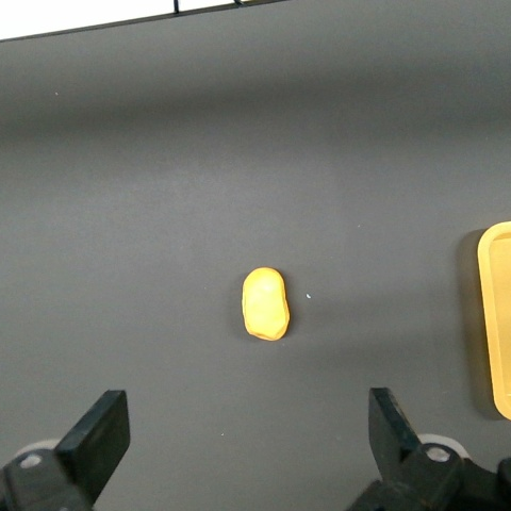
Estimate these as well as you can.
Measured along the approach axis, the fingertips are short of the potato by 0.342 m.
